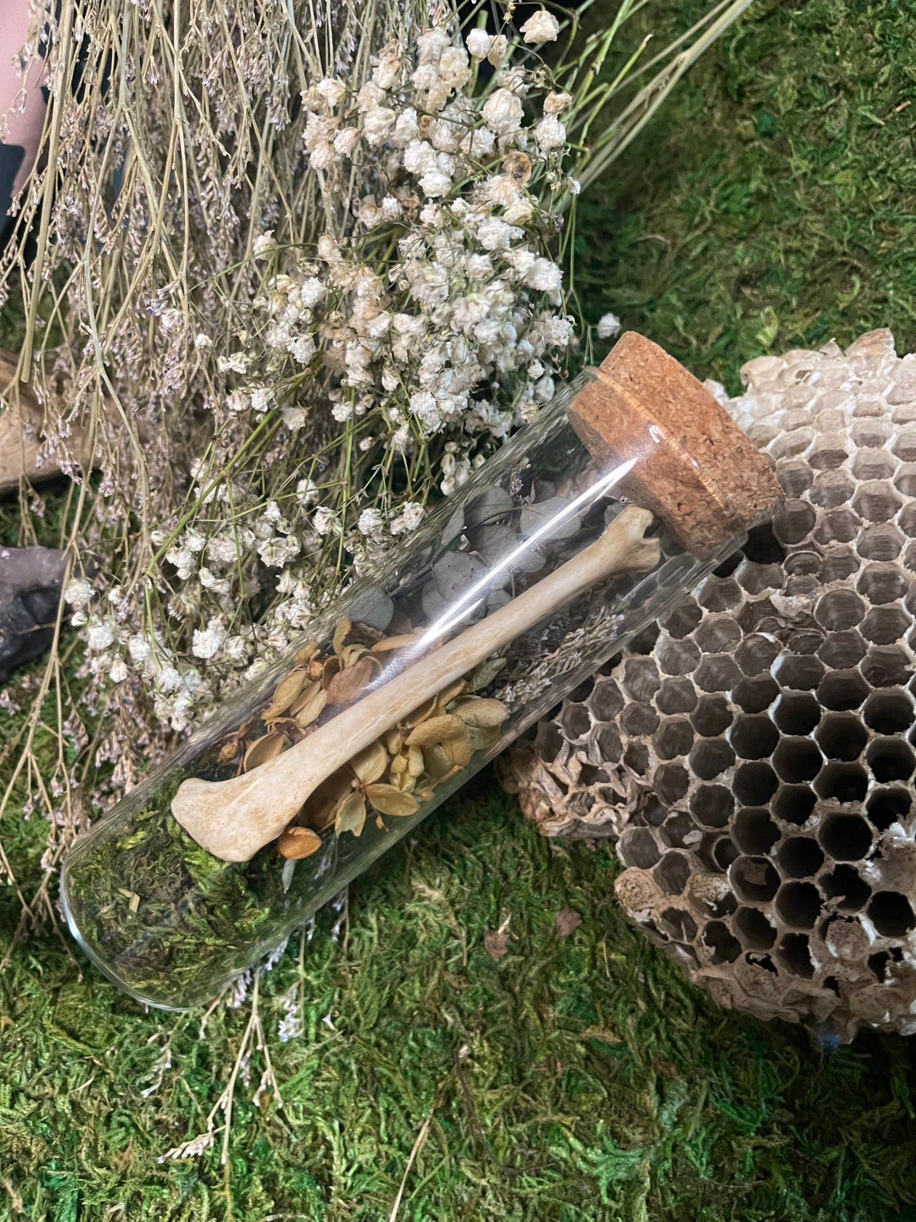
How far does the camera sit from the cork stopper in centimeters? Just the number.
Answer:
16.1
how far away is the white dried flower cluster from the camera in this shot
Answer in centimeters. Just the number.
Answer:
17.2
Please work out how wide the white dried flower cluster is. Answer in centimeters. Just the number.
Answer:
5.0
Counting whichever dimension is longest, which is bigger, the cork stopper or the white dried flower cluster?
Answer:
white dried flower cluster
What is the true 3D distance from the cork stopper seen at column 674, row 446 to the white dried flower cluster seen at column 361, row 363 in centimeters? Just the number.
Answer:
4.3
